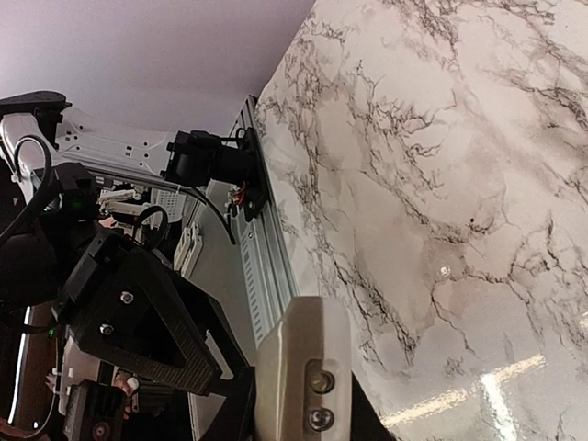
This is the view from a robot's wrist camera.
Of the surface at (128, 200) and the surface at (59, 226), the one in front from the camera's view is the surface at (59, 226).
Of the two, the surface at (342, 151) and the surface at (39, 287), the farther is the surface at (342, 151).
The depth gap between the surface at (446, 274) and the farther surface at (346, 224) is eleven centimetres.
The surface at (70, 152) has a depth from the camera of forty centimetres.
distance from the surface at (70, 152) to the surface at (342, 151) is roughly forty centimetres
